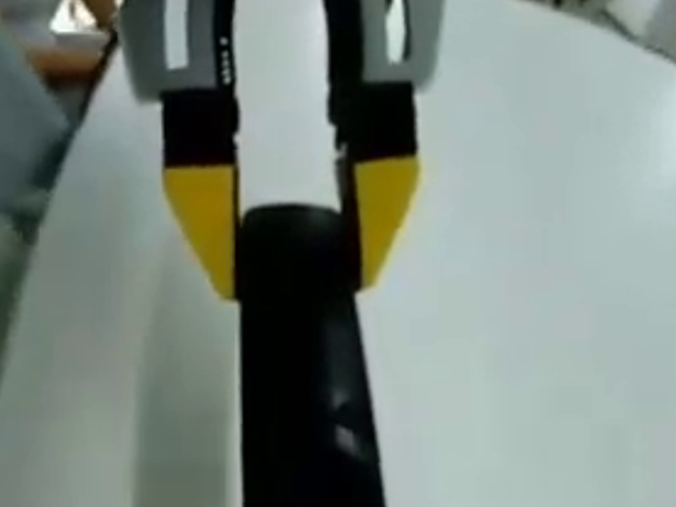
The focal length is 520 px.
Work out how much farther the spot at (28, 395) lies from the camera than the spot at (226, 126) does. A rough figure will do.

6 cm.

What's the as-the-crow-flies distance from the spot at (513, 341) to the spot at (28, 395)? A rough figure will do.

26 cm.

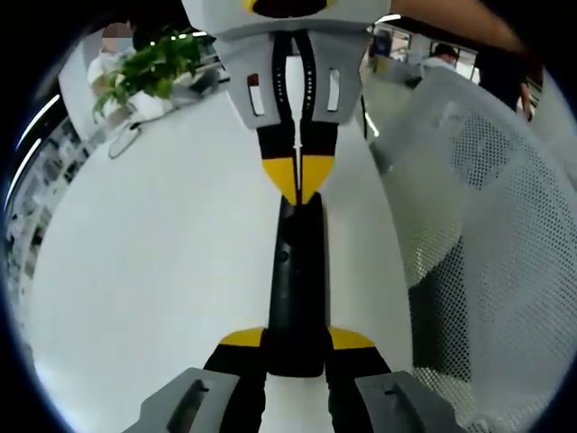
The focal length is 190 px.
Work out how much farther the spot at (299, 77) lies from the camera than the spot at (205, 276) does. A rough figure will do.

31 cm.

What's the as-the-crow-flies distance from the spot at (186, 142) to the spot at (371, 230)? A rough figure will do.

33 cm.

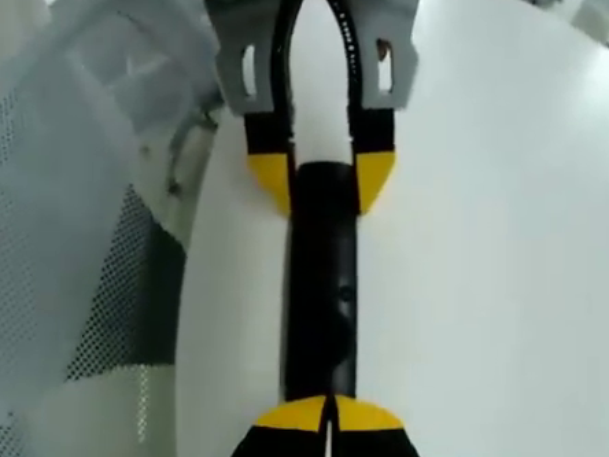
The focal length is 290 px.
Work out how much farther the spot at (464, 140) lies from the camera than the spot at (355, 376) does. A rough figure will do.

6 cm.

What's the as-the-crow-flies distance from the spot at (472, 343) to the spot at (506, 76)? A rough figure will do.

30 cm.

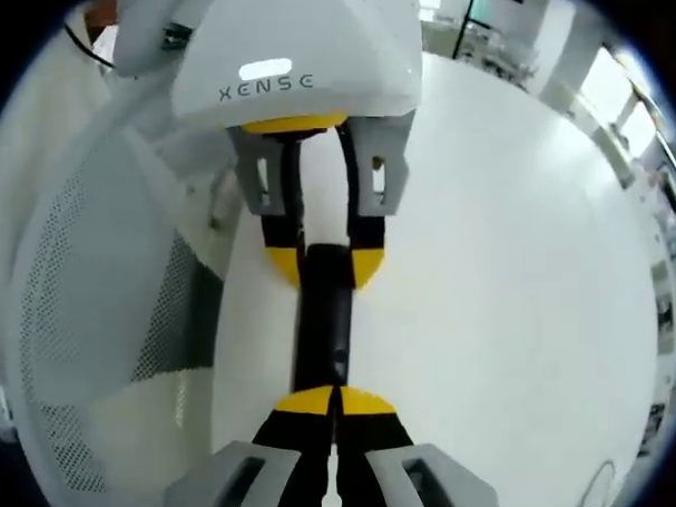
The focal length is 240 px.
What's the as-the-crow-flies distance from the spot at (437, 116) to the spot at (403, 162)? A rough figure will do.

27 cm.

